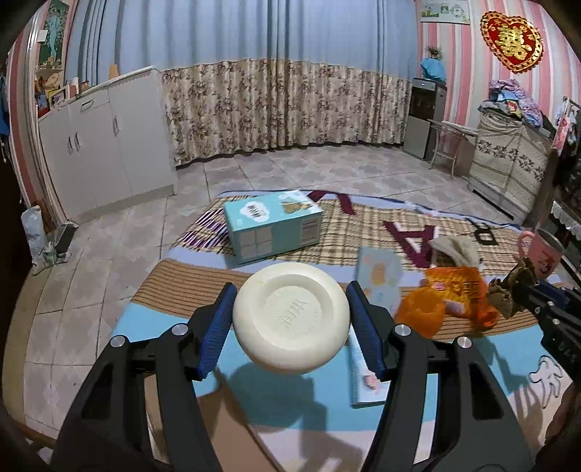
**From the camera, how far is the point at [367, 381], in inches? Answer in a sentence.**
From the viewpoint of this photo, the point at [367, 381] is 5.5 in away.

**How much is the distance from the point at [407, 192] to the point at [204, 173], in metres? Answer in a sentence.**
distance from the point at [407, 192] to the point at [204, 173] is roughly 1.654 m

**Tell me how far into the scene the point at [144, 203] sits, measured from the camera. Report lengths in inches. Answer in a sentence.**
The estimated depth of the point at [144, 203] from the camera is 53.7 in.

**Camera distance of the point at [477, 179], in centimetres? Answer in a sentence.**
From where the picture was taken, the point at [477, 179] is about 157.5 cm away.

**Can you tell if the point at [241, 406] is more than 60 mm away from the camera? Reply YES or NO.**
YES

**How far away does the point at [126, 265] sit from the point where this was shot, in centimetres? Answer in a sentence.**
The range from the camera to the point at [126, 265] is 87.9 cm.

